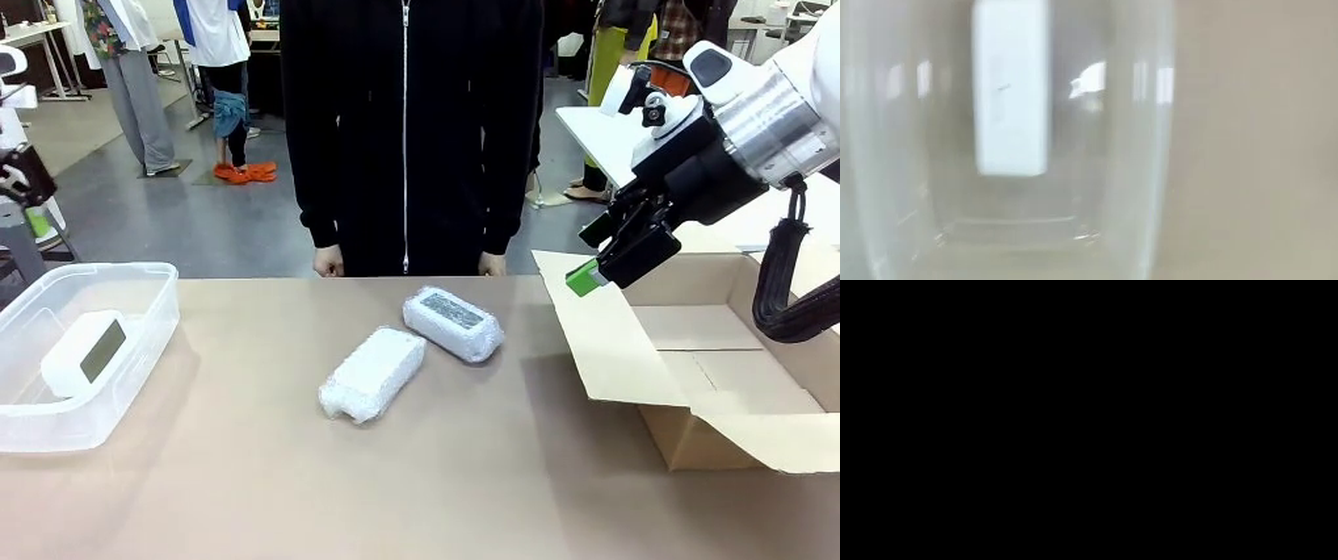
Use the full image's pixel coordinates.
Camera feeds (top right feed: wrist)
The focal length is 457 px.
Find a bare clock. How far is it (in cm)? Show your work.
Pixel: (1013, 81)
Endpoints: (973, 83), (1049, 83)
Apparent size = 1049 − 973 = 76 px
Actual size ≈ 5.6 cm
Depth = focal length × actual size / apparent size = 457 × 5.6 / 76 = 33.7 cm
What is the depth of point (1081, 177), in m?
0.410
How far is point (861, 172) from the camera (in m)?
0.309
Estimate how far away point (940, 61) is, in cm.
37.9
